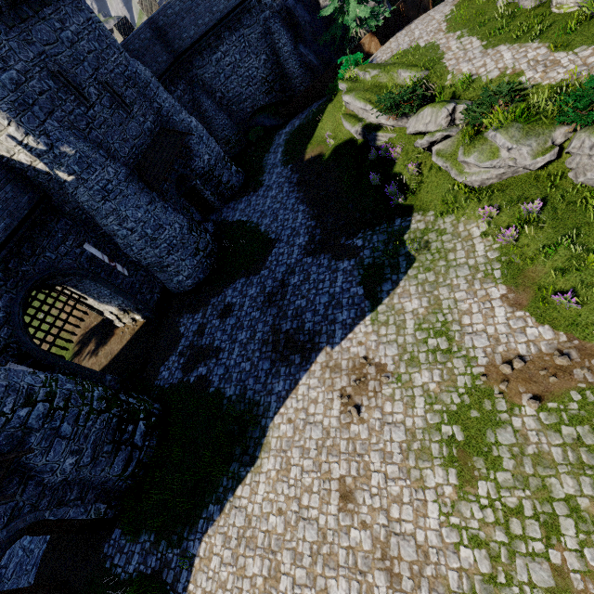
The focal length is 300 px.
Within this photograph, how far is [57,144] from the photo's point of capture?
1361cm

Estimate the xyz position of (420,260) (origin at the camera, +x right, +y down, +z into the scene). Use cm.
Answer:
(501, -148, 1201)

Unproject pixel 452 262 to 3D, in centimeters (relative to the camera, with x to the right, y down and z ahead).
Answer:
(591, -132, 1130)

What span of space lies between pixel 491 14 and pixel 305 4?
16026mm

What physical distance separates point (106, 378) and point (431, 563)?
55.4 feet

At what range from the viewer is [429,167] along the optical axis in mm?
14133

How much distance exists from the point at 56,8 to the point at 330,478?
24.6 metres

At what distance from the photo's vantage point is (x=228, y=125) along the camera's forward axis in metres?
26.8

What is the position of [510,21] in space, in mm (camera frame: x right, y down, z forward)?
(10084, -12972, 14000)

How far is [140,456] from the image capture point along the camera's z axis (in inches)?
532

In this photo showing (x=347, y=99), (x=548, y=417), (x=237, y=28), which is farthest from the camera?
(x=237, y=28)

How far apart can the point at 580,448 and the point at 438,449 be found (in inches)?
125

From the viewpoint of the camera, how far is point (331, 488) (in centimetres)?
924

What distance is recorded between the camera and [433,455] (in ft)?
27.8

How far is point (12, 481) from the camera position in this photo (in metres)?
10.4

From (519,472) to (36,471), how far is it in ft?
51.3

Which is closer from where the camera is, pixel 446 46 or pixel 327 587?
pixel 327 587

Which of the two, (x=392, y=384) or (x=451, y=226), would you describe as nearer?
(x=392, y=384)

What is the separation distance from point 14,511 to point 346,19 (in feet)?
102

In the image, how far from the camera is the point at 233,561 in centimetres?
954

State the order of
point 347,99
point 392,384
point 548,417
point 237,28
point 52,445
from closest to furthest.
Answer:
point 548,417 < point 392,384 < point 52,445 < point 347,99 < point 237,28

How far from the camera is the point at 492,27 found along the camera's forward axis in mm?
14547
